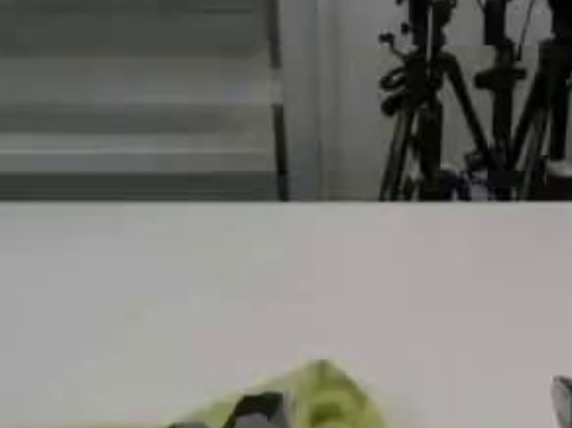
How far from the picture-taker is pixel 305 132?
1536 mm

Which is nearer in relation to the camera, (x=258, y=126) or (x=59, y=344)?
(x=59, y=344)

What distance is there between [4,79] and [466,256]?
53.38 inches

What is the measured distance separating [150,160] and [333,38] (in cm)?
64.4

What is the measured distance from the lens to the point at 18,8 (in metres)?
1.57

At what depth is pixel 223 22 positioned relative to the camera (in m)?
1.51

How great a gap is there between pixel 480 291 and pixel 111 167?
0.87m

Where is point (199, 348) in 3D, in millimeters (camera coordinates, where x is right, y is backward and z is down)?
(-55, -445, 90)

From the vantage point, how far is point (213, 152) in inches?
46.58

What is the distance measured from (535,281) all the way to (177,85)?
3.956 ft

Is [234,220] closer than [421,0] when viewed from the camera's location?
Yes

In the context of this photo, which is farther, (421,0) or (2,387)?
(421,0)

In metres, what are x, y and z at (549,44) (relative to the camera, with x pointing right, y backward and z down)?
(0.506, -1.208, -0.330)

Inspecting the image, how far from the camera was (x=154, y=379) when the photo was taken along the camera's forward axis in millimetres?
413

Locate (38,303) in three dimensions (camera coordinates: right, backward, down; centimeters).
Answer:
(-18.1, -52.7, 6.8)

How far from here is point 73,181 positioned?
161.3cm

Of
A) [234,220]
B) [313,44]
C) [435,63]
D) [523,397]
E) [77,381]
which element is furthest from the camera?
[313,44]

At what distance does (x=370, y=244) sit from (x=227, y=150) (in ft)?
2.08

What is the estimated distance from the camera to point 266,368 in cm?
41.3

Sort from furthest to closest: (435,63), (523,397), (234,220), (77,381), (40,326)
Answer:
(435,63) > (234,220) > (40,326) > (77,381) > (523,397)

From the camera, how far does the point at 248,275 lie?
1.790 feet

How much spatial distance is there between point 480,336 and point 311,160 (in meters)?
1.15

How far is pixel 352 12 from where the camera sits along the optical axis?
161.7 cm
